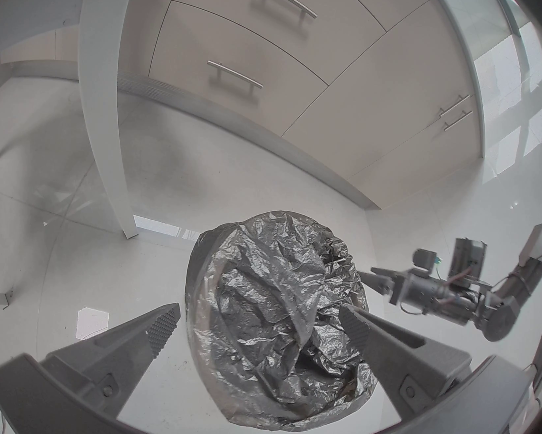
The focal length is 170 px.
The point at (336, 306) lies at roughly 20 centimetres from the camera.
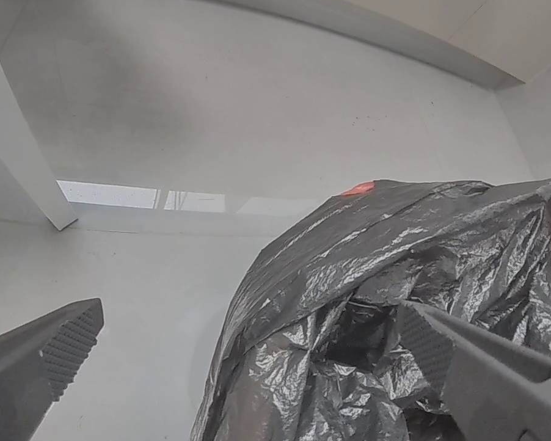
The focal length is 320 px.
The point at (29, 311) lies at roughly 27 centimetres from the camera.
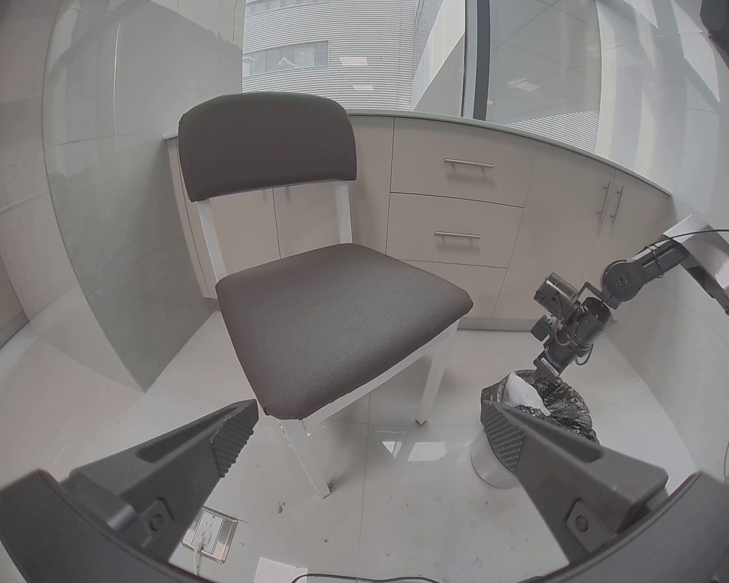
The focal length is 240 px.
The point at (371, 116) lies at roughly 58 centimetres from the camera.
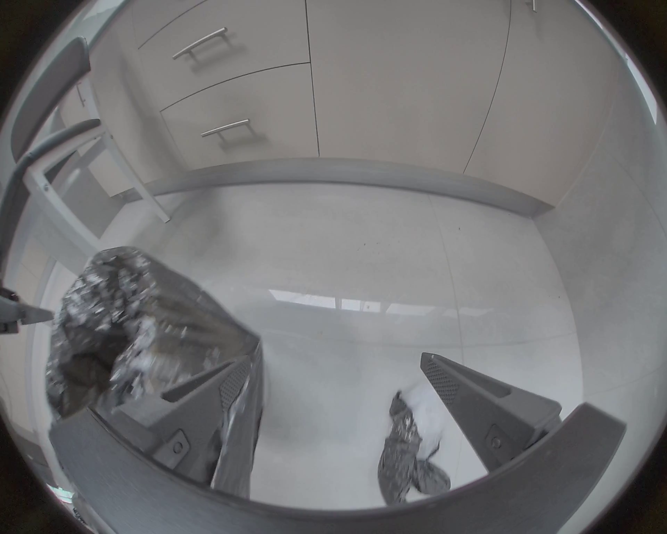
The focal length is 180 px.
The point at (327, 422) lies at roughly 23 centimetres from the camera.
